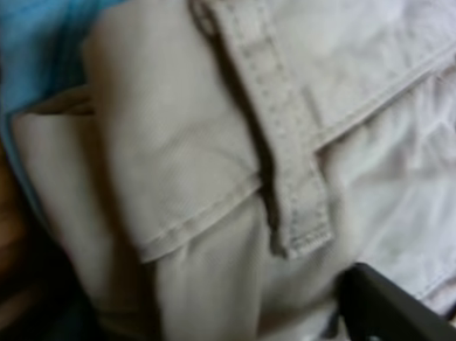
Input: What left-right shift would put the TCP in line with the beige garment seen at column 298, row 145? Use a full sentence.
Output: Lining my fingers up with the beige garment seen at column 298, row 145 takes a sideways move of 1.3 centimetres to the right.
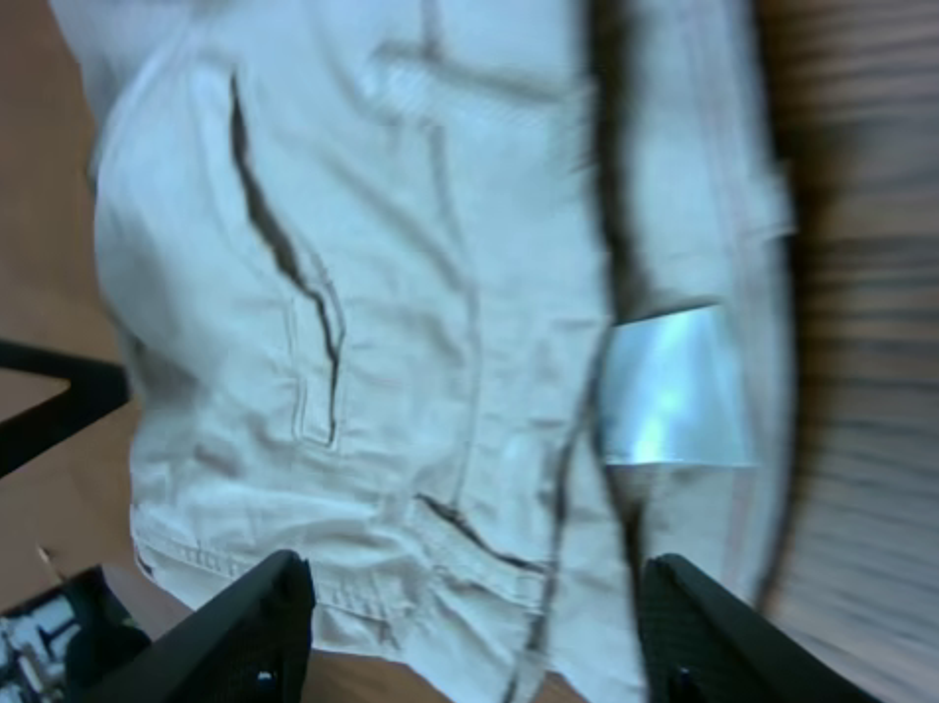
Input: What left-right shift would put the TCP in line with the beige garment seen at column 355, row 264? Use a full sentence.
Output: Lining my fingers up with the beige garment seen at column 355, row 264 takes a sideways move of 3.4 centimetres to the left.
